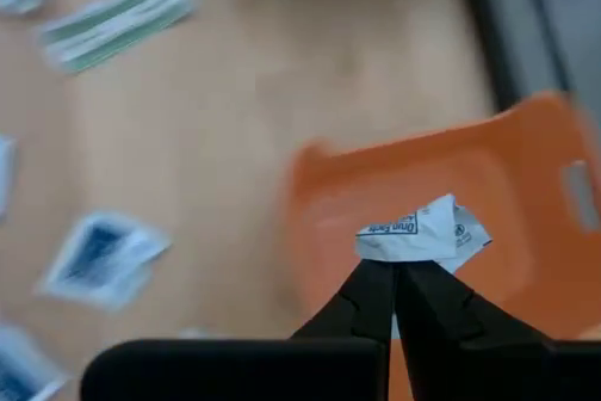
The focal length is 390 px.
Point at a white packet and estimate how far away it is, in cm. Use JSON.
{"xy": [97, 276], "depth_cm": 20.9}
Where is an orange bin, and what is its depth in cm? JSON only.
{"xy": [510, 161], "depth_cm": 29.3}
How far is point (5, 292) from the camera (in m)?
0.195
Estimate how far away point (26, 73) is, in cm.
21.8
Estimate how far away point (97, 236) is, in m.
0.213
